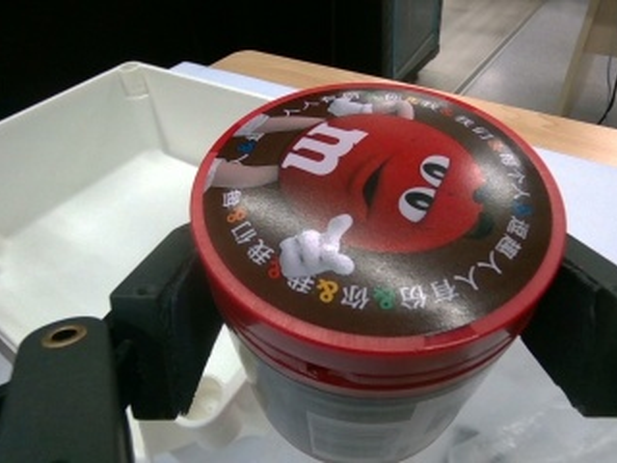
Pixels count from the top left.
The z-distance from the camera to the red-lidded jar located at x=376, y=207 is 7.3 cm.
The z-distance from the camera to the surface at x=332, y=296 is 6.2 cm.
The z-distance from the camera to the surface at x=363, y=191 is 7.5 cm.
